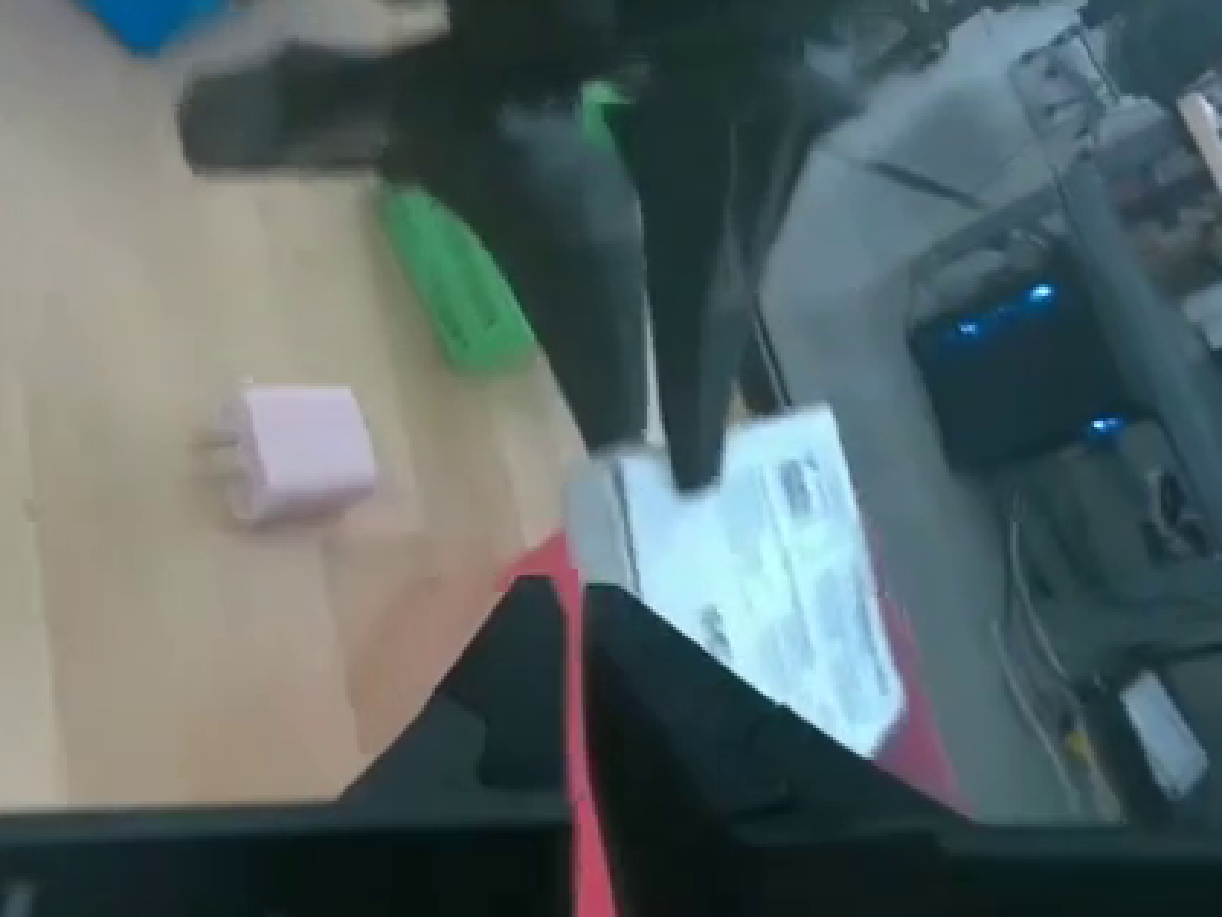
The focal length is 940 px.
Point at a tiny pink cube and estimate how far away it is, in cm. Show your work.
Position in the image: (306, 451)
Edges: (216, 455), (372, 455)
Span in pixels = 372 - 216 = 156 px
Real span ~ 5.2 cm
Distance from the camera = focal length * real span / span in pixels = 940 * 5.2 / 156 = 31.3 cm
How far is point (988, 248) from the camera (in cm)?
309.3
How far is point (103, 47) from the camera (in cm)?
34.6
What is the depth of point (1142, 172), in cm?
298.8
